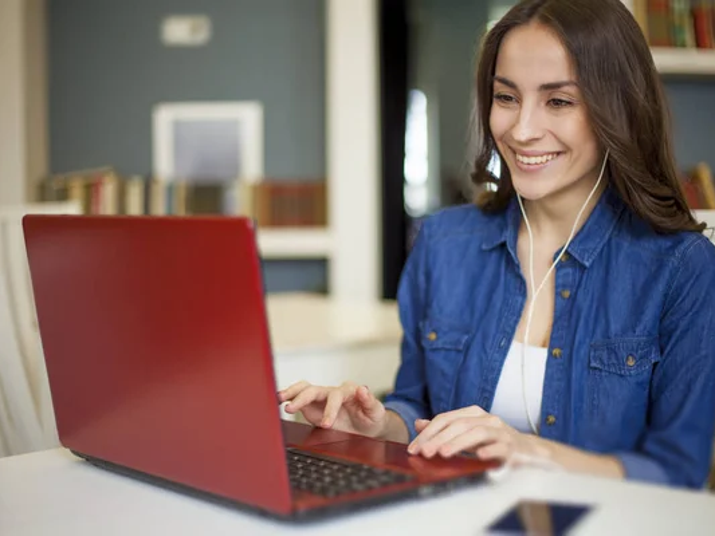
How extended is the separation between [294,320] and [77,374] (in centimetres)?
179

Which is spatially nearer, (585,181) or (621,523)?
(621,523)

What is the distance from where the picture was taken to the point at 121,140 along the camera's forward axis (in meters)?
4.98

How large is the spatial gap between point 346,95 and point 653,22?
187cm

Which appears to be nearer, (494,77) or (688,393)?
(688,393)

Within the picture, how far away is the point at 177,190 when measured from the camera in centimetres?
461

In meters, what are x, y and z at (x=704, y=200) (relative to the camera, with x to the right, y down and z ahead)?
(1.03, -0.20, 2.93)

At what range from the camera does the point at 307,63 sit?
4832mm

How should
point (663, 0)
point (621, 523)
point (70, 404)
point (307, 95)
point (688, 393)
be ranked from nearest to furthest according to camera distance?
point (621, 523), point (70, 404), point (688, 393), point (663, 0), point (307, 95)

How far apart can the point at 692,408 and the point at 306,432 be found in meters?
0.48

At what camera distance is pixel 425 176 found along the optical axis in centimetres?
520

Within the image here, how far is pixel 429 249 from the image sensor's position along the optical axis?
162 cm

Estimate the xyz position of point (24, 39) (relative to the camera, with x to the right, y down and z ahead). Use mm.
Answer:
(-1602, -1102, 4794)

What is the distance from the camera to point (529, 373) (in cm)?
143

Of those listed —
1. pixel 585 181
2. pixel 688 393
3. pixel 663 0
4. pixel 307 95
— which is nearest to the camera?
pixel 688 393

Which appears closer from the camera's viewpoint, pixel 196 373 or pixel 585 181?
pixel 196 373

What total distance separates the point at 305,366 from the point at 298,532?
1.34 metres

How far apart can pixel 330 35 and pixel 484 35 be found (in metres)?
3.04

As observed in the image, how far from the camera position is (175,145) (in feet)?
16.1

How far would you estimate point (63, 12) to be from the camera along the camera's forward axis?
16.4ft

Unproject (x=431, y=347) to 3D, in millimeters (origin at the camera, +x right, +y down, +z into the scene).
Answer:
(115, 125, 1545)

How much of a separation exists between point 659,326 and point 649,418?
0.41ft

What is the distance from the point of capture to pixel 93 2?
195 inches
